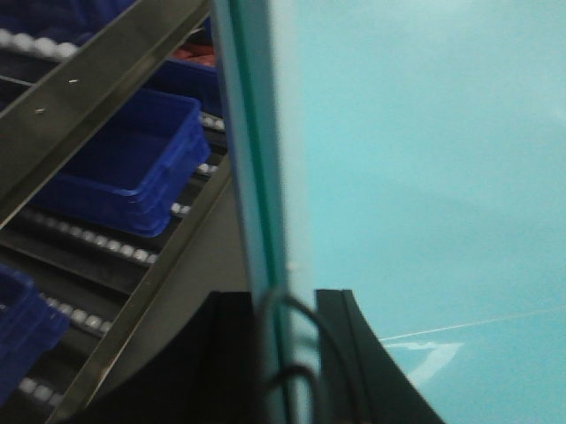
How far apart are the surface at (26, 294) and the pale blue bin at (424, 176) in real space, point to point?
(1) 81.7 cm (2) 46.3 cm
1
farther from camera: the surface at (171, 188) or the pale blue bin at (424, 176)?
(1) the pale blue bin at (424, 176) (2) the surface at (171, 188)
2
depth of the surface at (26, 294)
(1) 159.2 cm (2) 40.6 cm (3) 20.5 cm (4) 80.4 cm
4
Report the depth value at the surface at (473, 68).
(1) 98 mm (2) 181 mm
2
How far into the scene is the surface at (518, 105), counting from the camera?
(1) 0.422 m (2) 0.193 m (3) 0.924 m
2
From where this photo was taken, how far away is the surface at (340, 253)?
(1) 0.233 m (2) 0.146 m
1
